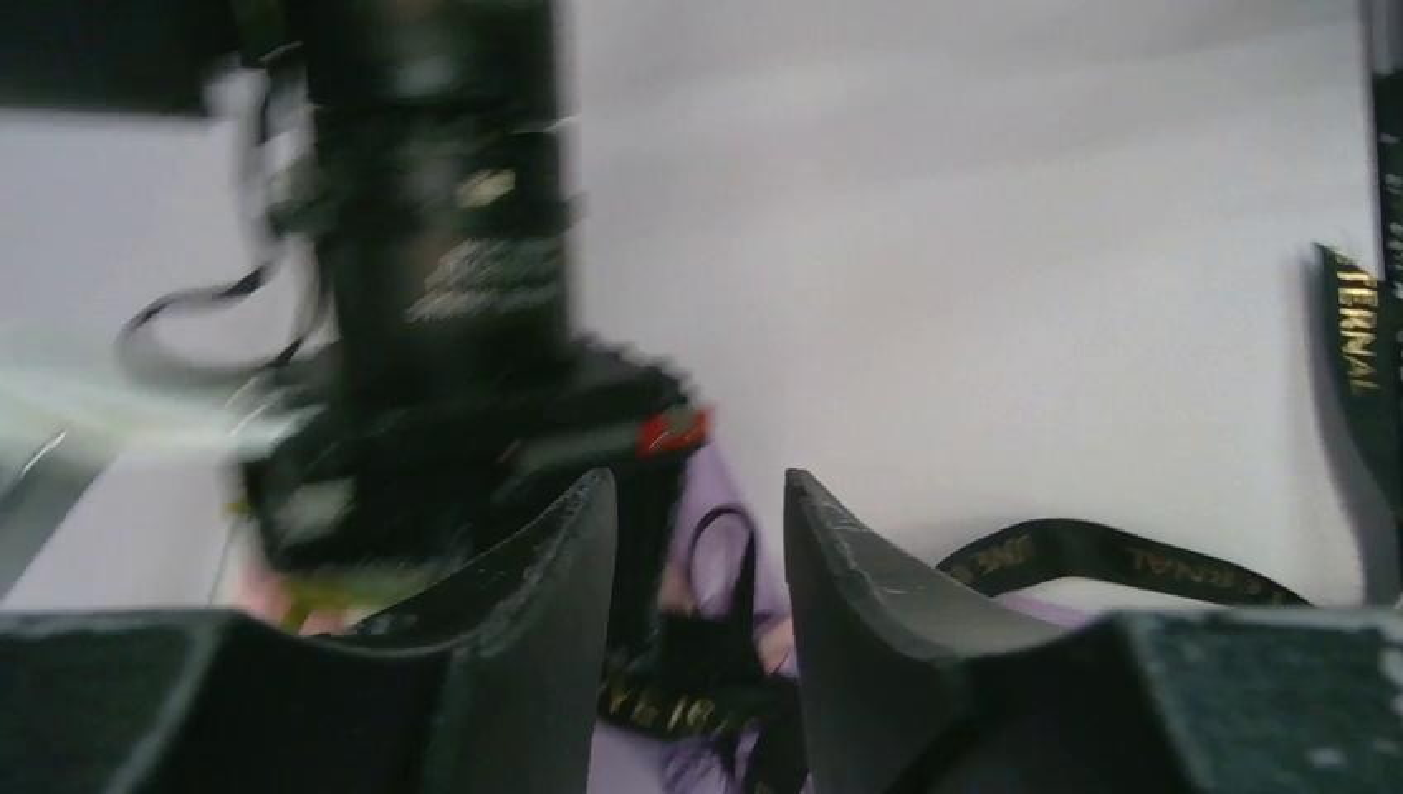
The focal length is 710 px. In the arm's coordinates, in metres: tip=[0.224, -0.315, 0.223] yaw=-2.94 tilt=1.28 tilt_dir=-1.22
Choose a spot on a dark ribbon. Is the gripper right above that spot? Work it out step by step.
Dark ribbon: pixel (699, 690)
Where the gripper would land: (906, 583)
Gap right in the picture ≈ -0.057 m
Gap up in the picture ≈ -0.043 m
Picture right, in the arm's axes = (cos(yaw), sin(yaw)) = (cos(-2.94), sin(-2.94)) = (-0.980, -0.200)
Picture up, in the arm's axes = (-sin(yaw), cos(yaw)) = (0.200, -0.980)
Move = gap right × picture right + gap up × picture up = -0.057 × (-0.980, -0.200) + (-0.043) × (0.200, -0.980) = (0.047, 0.054) m
Target = tip + move = (0.224, -0.315) + (0.047, 0.054) = (0.271, -0.261) m
Distance to move = √(0.047² + 0.054²) = 0.072 m
Lined up (within 0.02 m)? 0.072 ≥ 0.02, so no
